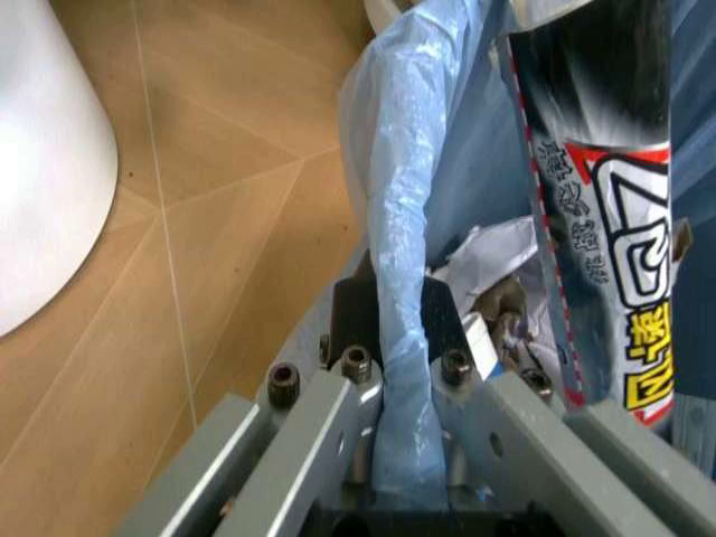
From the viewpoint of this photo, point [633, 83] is 8.6 centimetres away.
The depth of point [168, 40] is 59.3 centimetres.
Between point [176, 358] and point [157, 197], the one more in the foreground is point [176, 358].
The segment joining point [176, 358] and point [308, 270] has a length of 17.7 centimetres.
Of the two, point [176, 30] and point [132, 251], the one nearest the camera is point [132, 251].
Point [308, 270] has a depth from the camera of 47.7 centimetres.
